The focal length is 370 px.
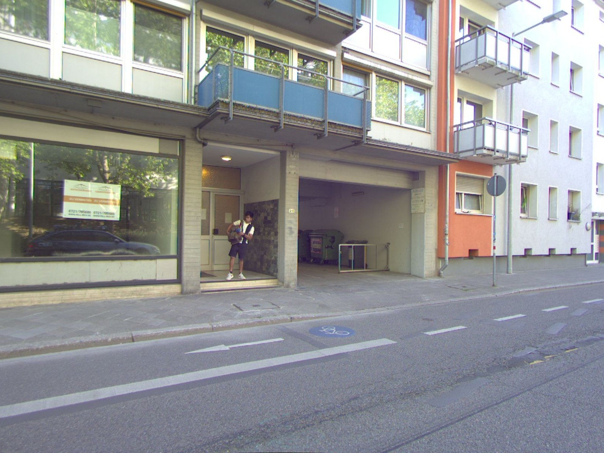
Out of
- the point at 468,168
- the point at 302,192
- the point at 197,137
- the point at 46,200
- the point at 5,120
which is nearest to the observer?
the point at 5,120

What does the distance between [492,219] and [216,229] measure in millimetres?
10084

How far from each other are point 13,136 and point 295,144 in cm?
595

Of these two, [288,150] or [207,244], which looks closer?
[288,150]

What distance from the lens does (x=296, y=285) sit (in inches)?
370

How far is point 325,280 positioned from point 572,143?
15098 mm

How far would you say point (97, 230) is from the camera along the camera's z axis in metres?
19.3

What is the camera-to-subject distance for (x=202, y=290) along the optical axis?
8.28 metres

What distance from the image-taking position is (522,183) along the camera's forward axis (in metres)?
16.0

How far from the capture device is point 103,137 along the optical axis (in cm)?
725

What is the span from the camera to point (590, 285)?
11629 mm

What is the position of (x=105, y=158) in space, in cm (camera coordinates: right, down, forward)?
(-457, -151, 843)

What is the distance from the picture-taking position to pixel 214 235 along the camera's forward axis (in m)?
11.0

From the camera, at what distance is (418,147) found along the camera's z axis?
10.8m

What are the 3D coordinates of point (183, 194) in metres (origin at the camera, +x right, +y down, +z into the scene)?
(-2.60, -0.68, 8.02)

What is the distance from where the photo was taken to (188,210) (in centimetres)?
809

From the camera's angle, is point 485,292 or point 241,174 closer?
point 485,292

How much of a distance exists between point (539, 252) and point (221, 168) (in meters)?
14.0

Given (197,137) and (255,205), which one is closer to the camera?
(197,137)

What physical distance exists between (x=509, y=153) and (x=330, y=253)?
7.21 metres

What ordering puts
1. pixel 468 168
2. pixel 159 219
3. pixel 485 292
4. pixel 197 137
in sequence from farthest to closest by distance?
pixel 468 168
pixel 485 292
pixel 159 219
pixel 197 137

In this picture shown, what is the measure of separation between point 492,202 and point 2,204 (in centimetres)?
1619

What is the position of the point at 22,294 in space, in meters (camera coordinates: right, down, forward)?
(-5.12, 1.19, 6.55)
